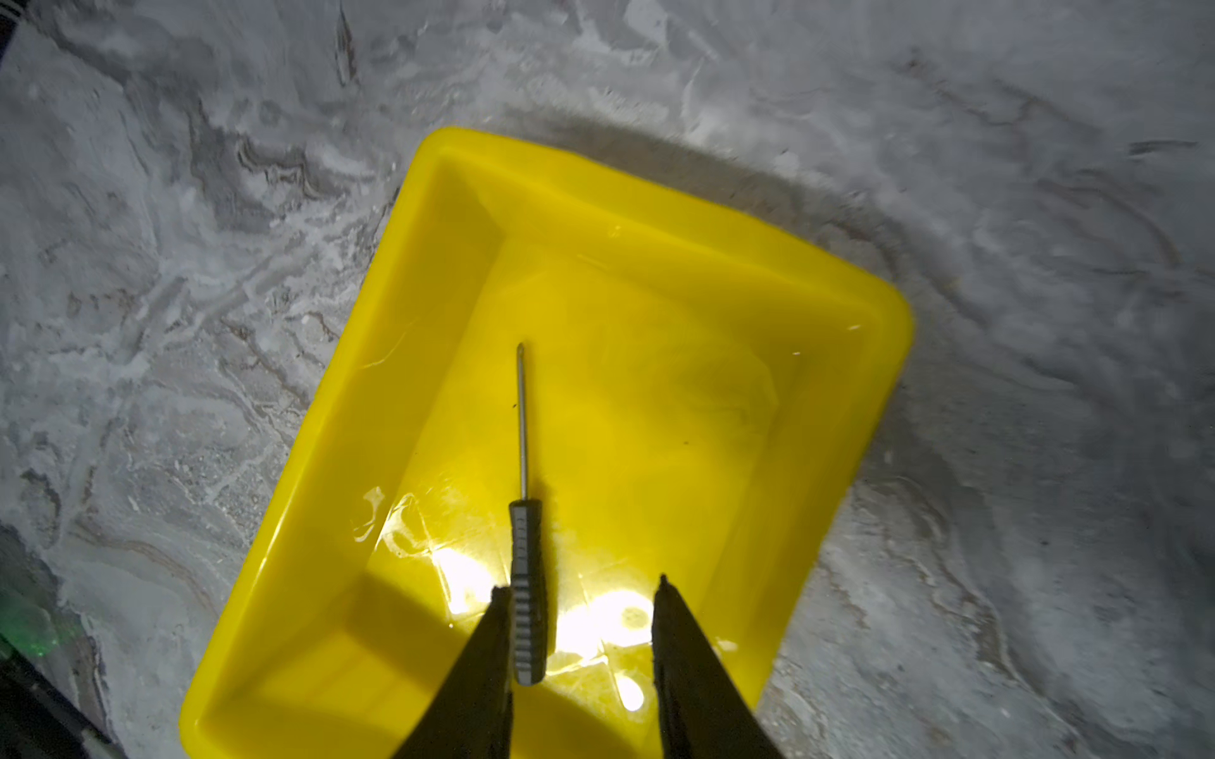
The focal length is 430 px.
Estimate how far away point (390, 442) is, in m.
0.20
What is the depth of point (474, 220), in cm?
19.9
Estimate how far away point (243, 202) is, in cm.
27.4
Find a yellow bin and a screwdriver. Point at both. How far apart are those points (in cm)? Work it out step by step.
Yellow bin: at (719, 349), depth: about 21.1 cm
Screwdriver: at (529, 589), depth: about 19.5 cm
Gap in the image plane: about 13.8 cm
Depth gap = 21.1 - 19.5 = 1.6 cm
Straight-line distance = sqrt(gap in the image plane^2 + depth gap^2) = sqrt(13.8^2 + 1.6^2) = 13.9 cm
